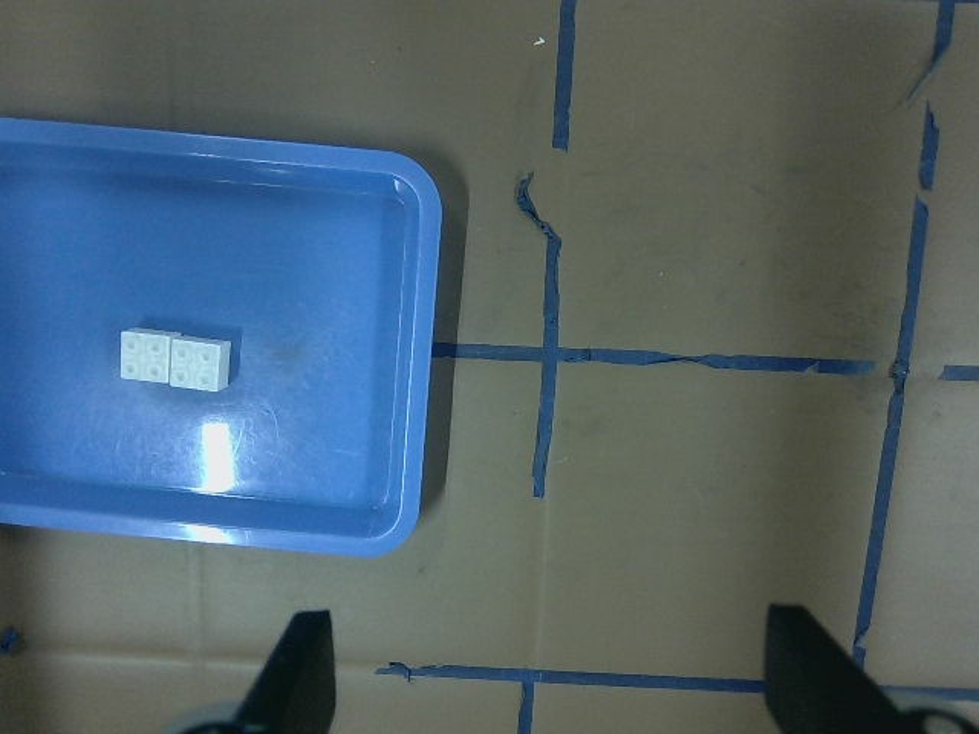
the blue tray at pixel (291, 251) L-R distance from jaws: Left: 5.8 inches.
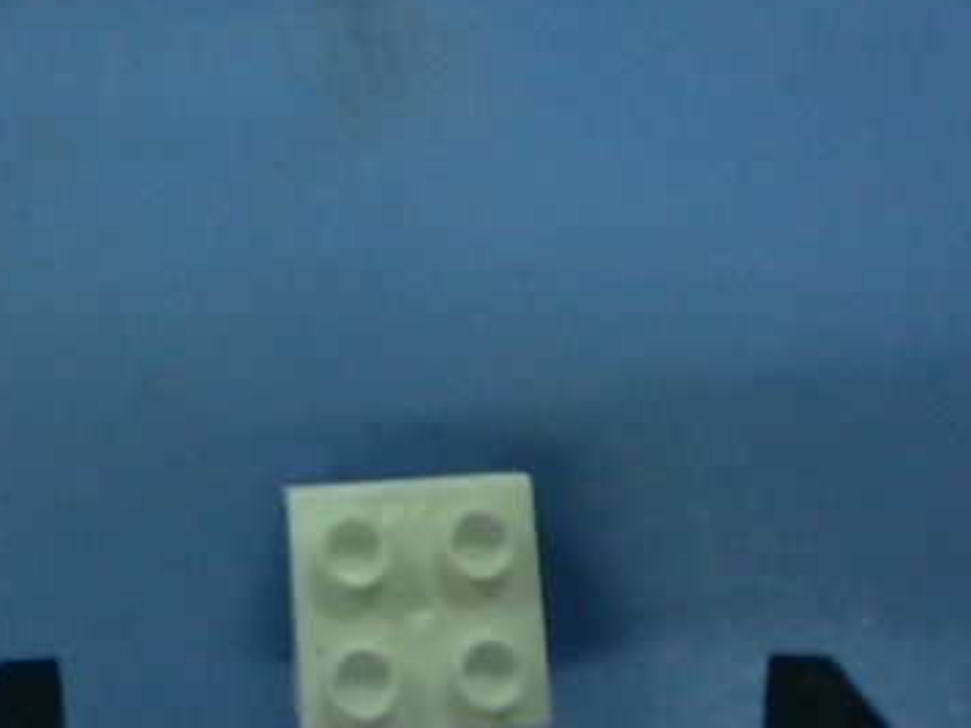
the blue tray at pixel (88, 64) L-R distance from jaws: Left: 2.0 inches.
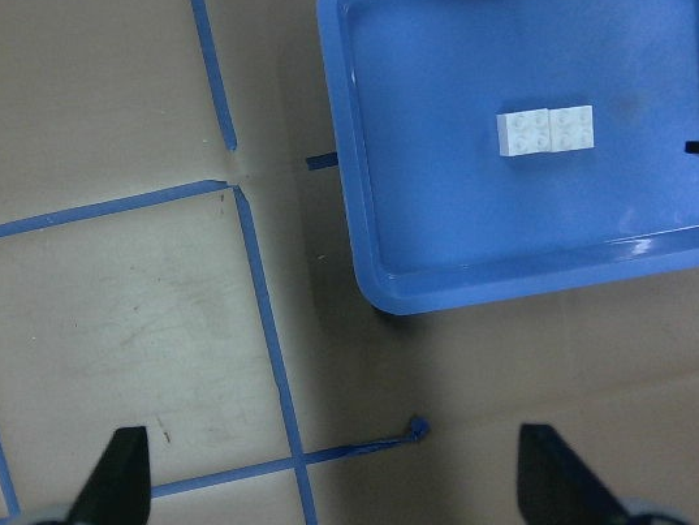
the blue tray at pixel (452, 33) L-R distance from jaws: Right: 4.3 inches.
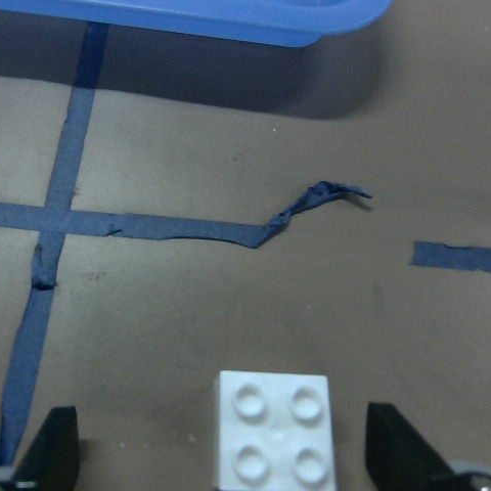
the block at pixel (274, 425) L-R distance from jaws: Right: 0.6 inches.
